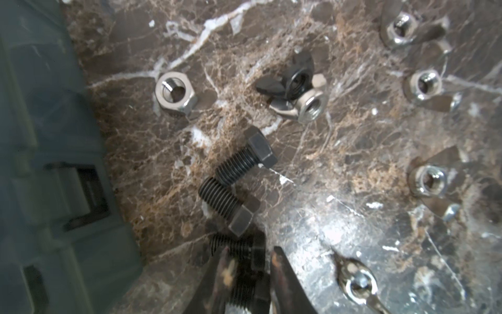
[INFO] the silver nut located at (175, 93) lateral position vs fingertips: Left: 1.8 in
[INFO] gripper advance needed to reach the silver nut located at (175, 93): 2.0 in
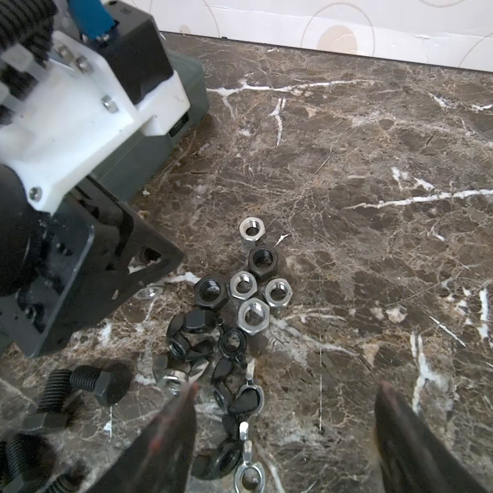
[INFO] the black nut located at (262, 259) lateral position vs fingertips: Left: 0.8 in
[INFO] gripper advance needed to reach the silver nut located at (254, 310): 4.3 in
